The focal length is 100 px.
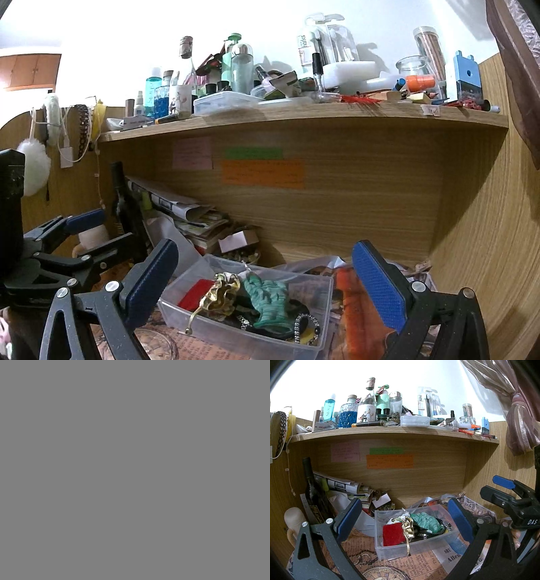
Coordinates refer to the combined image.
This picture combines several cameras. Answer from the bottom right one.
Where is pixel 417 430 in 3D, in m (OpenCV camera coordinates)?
(0.029, -0.087, 0.220)

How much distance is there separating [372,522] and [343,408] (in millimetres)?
399

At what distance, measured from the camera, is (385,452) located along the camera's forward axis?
1.410ft

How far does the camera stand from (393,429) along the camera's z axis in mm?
210

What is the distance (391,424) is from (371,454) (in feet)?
0.78

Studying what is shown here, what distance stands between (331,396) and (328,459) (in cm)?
27.9

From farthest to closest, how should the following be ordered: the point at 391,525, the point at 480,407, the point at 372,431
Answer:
the point at 480,407 > the point at 391,525 > the point at 372,431

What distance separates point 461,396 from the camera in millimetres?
429

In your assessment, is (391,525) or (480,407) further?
(480,407)

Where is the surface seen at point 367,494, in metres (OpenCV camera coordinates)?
(-0.140, 0.094, 0.360)

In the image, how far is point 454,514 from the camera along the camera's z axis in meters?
0.09

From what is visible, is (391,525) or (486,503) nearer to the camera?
(391,525)

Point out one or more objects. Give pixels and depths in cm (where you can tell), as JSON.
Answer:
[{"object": "wooden shelf", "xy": [388, 431], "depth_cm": 21.0}, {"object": "curtain", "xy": [520, 424]}, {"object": "green scrunchie", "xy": [427, 521], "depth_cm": 28.0}, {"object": "dark wine bottle", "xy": [312, 488]}, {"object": "small white box", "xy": [381, 500], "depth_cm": 39.7}, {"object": "red cloth", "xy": [392, 534], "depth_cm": 23.9}]

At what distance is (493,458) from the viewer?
0.33 meters

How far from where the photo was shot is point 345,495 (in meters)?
0.30

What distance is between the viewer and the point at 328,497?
0.841ft

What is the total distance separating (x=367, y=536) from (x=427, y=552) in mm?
198

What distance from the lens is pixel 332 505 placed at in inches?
9.68
